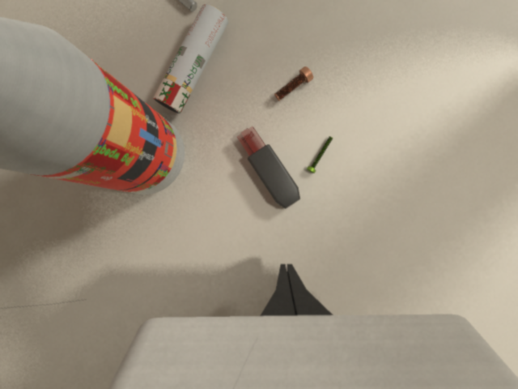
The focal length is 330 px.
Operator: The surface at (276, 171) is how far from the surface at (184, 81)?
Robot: 7.7cm
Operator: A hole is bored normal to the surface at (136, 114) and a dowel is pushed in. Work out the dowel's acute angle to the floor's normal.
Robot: 90 deg
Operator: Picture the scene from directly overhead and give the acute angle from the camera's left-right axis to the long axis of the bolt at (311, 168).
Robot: 58 deg
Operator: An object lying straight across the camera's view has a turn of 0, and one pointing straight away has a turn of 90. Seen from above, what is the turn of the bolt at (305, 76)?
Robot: 37 deg
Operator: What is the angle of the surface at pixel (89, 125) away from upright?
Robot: 0 deg
